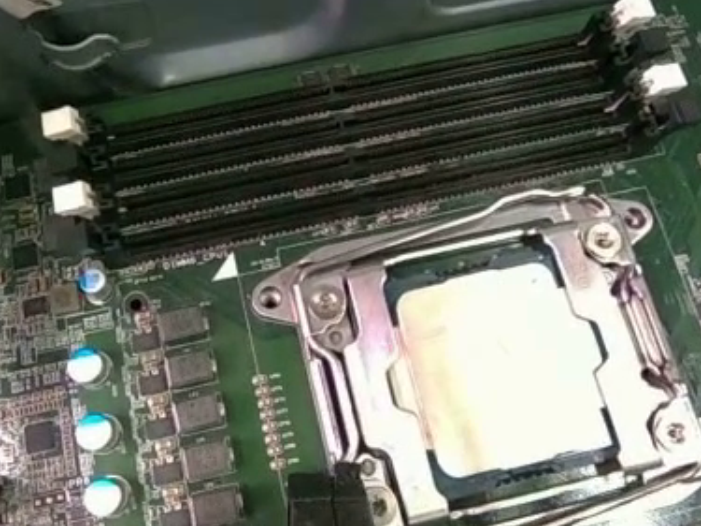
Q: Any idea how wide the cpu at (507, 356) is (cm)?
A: Close to 4.4 cm.
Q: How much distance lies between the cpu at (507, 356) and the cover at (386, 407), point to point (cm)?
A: It's about 3.0 cm.
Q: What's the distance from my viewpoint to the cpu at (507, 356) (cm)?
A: Roughly 16.8 cm.
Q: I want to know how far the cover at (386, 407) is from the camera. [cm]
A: Roughly 16.6 cm from the viewpoint.
